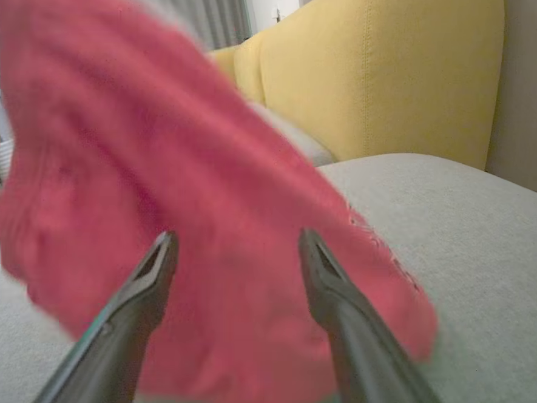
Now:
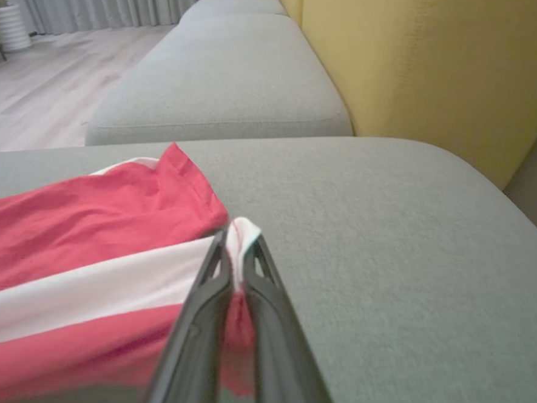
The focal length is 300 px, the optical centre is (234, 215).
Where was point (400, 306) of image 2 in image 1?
[432, 244]
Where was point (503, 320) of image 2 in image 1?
[516, 234]
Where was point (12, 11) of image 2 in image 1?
[8, 145]
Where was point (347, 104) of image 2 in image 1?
[326, 146]
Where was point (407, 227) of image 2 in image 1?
[413, 198]
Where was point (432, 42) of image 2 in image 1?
[380, 79]
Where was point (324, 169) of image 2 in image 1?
[329, 180]
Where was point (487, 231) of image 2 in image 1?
[477, 187]
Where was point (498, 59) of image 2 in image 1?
[434, 80]
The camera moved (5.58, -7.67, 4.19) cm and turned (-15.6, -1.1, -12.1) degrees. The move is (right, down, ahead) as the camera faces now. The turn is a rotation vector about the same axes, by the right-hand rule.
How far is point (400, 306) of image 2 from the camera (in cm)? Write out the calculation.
Match in image 1: (432, 244)
Lens distortion: small
With the camera's turn undone = (432, 244) rotated by (15.6, 1.1, 12.1) degrees = (437, 204)
Disparity in y = 204 − 306 = -102 px
Pixels from centre = 204 − 215 = -11 px
Depth = (focal length × move down − pixels from centre × move ahead) ÷ disparity = (300 × (-7.67) − (-11) × 4.19) ÷ (-102) = (-2301 − (-46.09)) ÷ (-102) = -2254.91 ÷ (-102) = 22.1 cm
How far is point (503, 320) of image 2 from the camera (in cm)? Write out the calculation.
Match in image 1: (516, 234)
Lens distortion: too large to triangulate
Depth by eye ≈ 21.2 cm
